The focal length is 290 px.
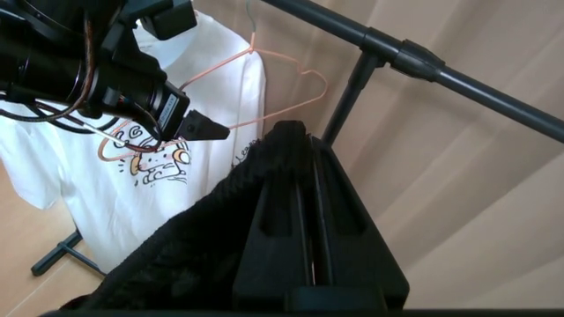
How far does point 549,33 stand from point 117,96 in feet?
1.831

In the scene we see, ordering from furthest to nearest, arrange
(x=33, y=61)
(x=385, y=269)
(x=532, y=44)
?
(x=532, y=44) → (x=33, y=61) → (x=385, y=269)

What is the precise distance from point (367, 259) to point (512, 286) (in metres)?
0.887

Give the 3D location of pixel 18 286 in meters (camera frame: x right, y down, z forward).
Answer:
(-0.978, 0.482, 1.059)

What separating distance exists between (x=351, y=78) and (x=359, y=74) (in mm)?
13

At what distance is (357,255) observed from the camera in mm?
75

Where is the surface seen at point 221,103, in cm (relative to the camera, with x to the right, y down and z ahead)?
(-12.2, -11.3, 59.6)

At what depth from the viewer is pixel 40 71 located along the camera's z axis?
205 millimetres

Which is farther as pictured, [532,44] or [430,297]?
[430,297]

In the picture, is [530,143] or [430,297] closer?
[530,143]

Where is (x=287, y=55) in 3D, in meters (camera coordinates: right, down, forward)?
(0.015, -0.216, 0.602)

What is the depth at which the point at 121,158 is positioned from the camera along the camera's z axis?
605 mm

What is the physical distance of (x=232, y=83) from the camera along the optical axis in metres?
0.571

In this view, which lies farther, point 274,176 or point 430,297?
point 430,297

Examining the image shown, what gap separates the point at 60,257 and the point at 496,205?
58.54 inches

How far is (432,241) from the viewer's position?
2.342 ft

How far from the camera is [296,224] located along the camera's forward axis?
8.6 centimetres

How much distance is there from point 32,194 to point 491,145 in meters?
0.888

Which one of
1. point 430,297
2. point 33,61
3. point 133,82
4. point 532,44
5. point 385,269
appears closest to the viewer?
point 385,269

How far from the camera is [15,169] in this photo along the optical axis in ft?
1.710

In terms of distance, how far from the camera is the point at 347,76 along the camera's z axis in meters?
0.564

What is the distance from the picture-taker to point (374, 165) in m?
0.674

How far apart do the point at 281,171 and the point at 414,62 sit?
10.39 inches
